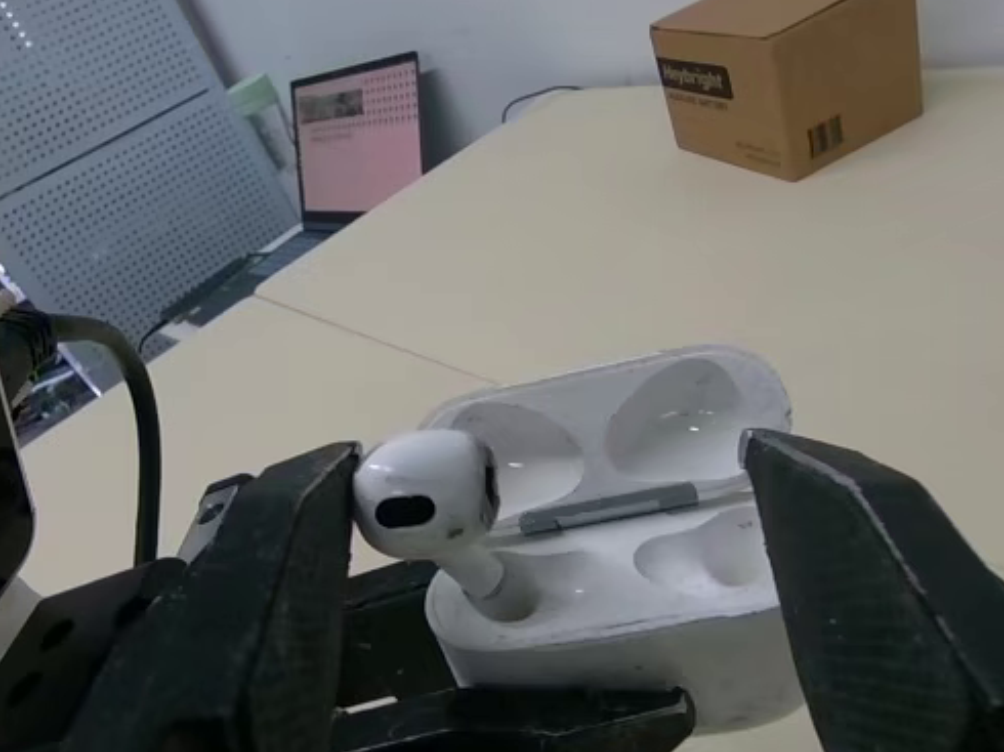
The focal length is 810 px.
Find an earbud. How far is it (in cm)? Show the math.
Position in the image: (425, 500)
Opposite edges: (356, 521), (495, 512)
Size in the image = √((495 − 356)² + (521 − 512)²) = 139 px
True size ≈ 1.7 cm
Depth = focal length × true size ÷ size in the image = 810 × 1.7 ÷ 139 = 9.9 cm
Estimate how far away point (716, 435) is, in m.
0.106
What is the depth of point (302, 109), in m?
1.192
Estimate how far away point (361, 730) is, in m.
0.104
